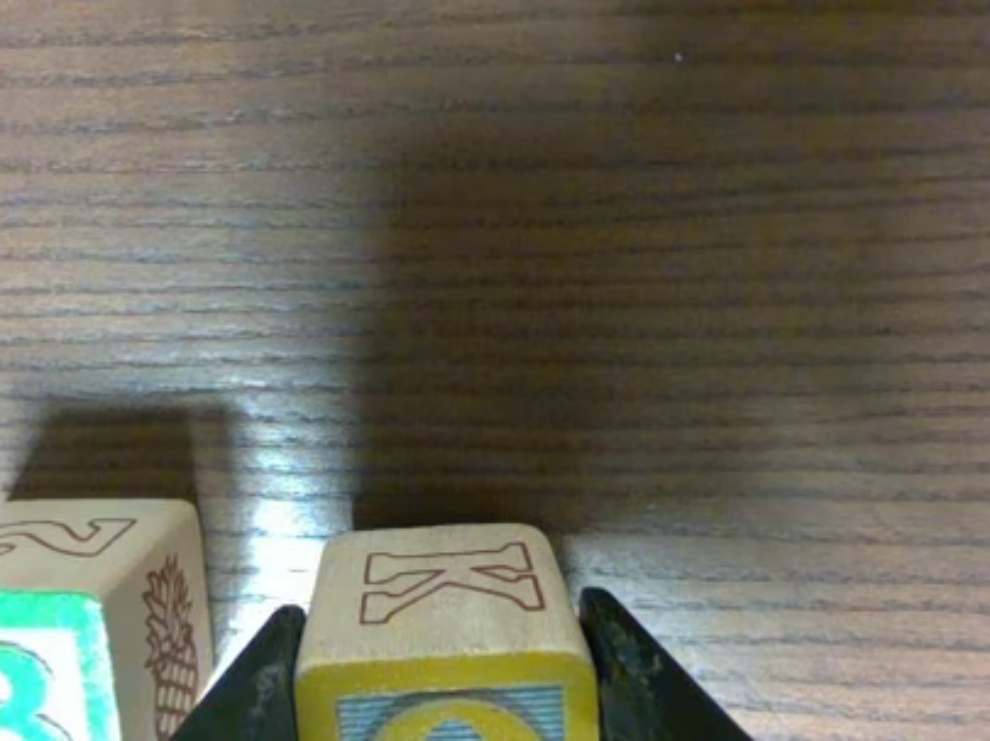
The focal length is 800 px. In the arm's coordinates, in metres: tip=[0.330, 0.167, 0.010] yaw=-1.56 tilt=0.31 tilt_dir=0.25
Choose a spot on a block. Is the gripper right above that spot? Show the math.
Block: at (446, 676)
Going straight down, the gripper lands at: (423, 671)
Offset right in the picture ≈ 0.004 m
Offset up in the picture ≈ 0.007 m
Picture right, in the arm's axes = (cos(yaw), sin(yaw)) = (cos(-1.56), sin(-1.56)) = (0.011, -1.000)
Picture up, in the arm's axes = (-sin(yaw), cos(yaw)) = (1.000, 0.011)
Move = offset right × picture right + offset up × picture up = 0.004 × (0.011, -1.000) + 0.007 × (1.000, 0.011) = (0.007, -0.004) m
Target = tip + move = (0.330, 0.167) + (0.007, -0.004) = (0.337, 0.163) m
Length of the move = √(0.007² + (-0.004)²) = 0.008 m
Lined up (within 0.02 m)? 0.008 < 0.02, so yes
